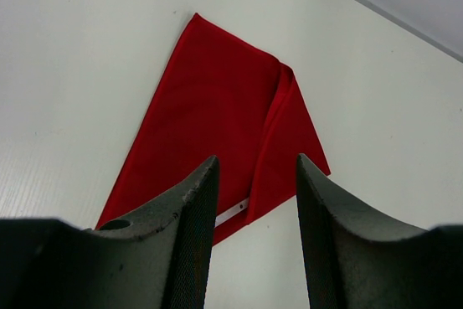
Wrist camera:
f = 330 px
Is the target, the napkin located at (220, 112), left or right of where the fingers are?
Left
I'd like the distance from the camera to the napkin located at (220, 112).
Around 20 inches
